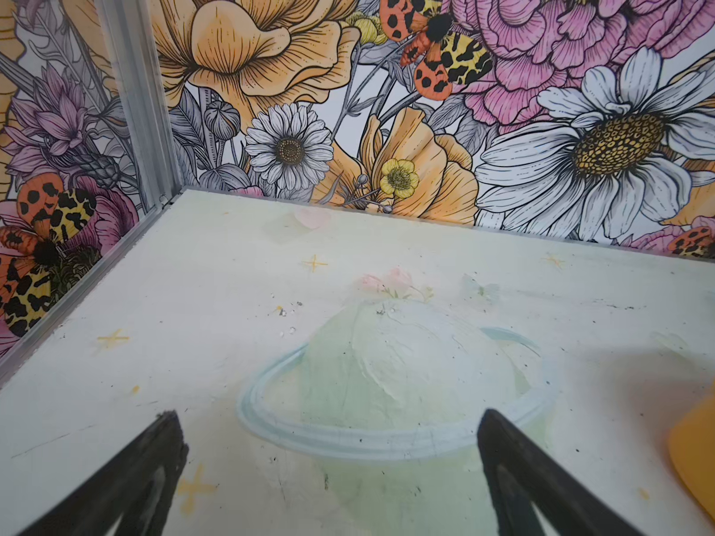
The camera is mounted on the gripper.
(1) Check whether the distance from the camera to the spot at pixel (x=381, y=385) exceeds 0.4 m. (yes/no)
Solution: no
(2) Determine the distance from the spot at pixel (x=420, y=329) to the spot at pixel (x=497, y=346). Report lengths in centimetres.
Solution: 7.4
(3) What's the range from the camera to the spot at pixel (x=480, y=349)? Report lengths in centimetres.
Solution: 30.1
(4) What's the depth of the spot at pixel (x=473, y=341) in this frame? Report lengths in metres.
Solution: 0.306
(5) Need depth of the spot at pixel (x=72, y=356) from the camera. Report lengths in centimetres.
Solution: 21.9
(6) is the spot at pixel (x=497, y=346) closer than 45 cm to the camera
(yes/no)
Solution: yes
